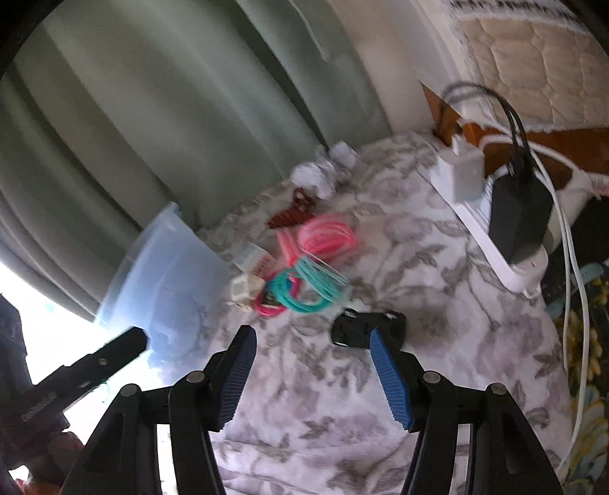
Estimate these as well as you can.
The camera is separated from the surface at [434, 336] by 0.177 m.
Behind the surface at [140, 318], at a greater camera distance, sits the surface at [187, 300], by 0.086 m.
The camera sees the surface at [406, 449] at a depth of 0.123 m.
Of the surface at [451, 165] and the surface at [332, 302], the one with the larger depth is the surface at [332, 302].
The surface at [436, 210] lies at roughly 0.258 m from the camera.
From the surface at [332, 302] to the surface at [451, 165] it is 0.188 m.
